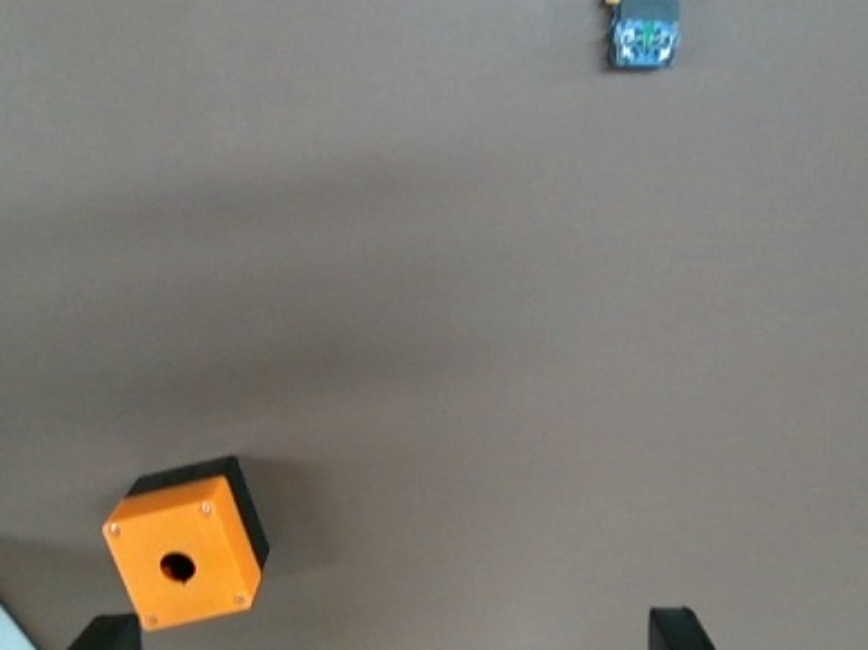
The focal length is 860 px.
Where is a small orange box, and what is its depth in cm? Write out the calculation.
Position in the image: (188, 542)
Edge pixels: (163, 473), (210, 614)
Span in pixels = sqrt((210 - 163)^2 + (614 - 473)^2) = 149 px
Real span ≈ 9.4 cm
Distance from the camera = focal length * real span / span in pixels = 860 * 9.4 / 149 = 54.3 cm
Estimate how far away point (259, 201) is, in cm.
52.2
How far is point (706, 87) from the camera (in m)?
0.50
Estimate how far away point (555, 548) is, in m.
0.59
